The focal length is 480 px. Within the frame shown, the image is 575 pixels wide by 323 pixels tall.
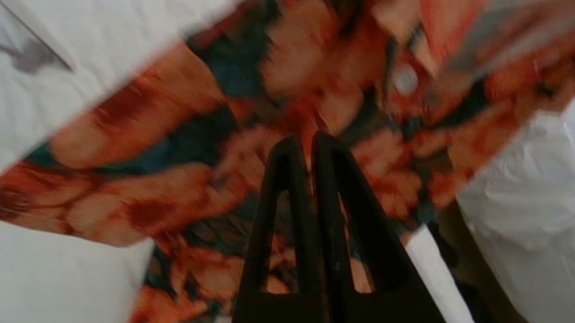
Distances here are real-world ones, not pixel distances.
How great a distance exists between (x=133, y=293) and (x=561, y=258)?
3.063ft

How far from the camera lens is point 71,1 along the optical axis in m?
0.766

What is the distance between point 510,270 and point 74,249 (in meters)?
1.004

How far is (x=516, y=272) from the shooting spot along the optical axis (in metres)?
1.151

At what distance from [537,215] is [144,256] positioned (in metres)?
0.849

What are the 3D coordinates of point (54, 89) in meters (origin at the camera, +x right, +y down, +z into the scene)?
(-0.339, -0.105, 0.676)

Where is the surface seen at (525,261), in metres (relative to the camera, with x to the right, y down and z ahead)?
(0.554, 0.234, 1.126)

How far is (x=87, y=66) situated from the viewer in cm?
71.9

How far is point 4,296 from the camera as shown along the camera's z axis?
0.510 m

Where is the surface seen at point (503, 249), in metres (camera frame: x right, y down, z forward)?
(0.519, 0.211, 1.160)

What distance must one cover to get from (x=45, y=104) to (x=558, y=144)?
97.8 centimetres

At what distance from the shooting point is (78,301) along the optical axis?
537mm

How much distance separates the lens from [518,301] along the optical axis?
1.168m

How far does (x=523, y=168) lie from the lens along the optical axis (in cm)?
104.9

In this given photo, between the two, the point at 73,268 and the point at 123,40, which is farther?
the point at 123,40

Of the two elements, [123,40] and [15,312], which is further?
[123,40]

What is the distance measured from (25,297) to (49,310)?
0.102ft

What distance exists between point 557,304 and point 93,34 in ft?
3.661

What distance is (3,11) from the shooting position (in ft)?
2.308

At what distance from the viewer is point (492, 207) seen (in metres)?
1.111
